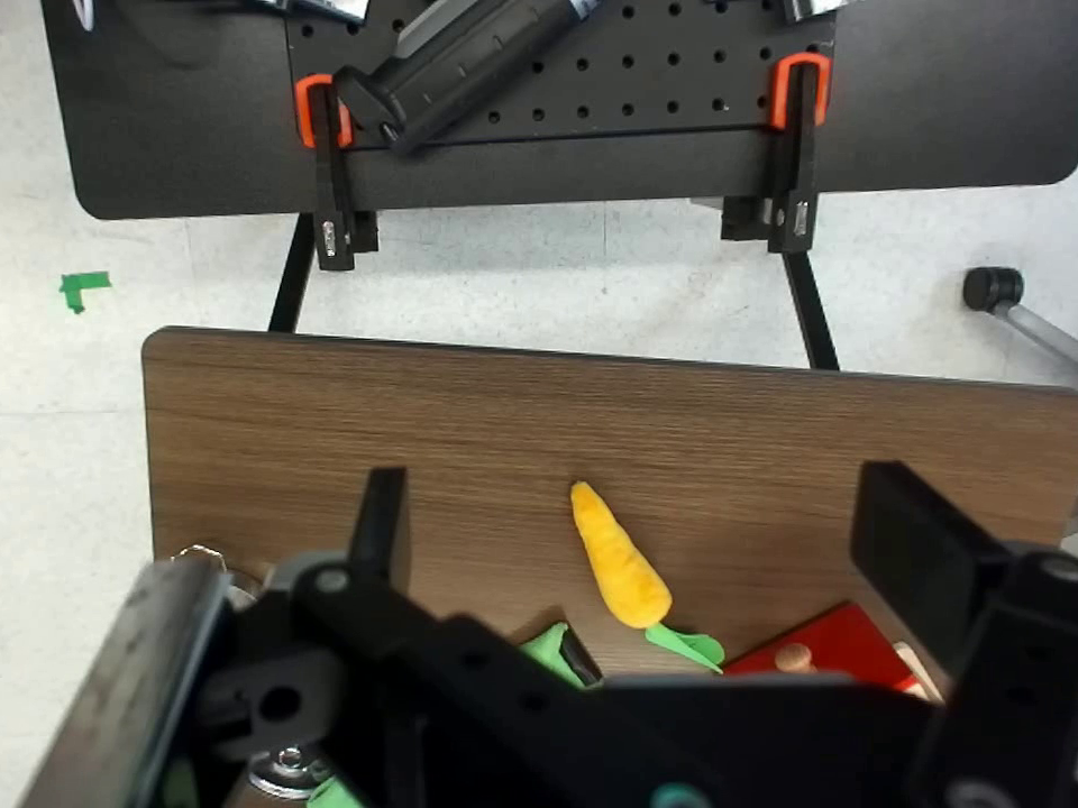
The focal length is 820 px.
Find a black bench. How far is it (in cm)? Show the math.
Position in the image: (171, 135)
Endpoints: (75, 185), (1023, 185)
Span in pixels = 1023 - 75 = 948 px
Real span ~ 58.3 cm
Depth = focal length * real span / span in pixels = 820 * 58.3 / 948 = 50.4 cm
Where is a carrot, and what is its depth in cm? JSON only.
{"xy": [620, 561], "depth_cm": 53.4}
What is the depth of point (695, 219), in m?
1.219
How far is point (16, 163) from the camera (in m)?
1.269
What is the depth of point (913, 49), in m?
0.479
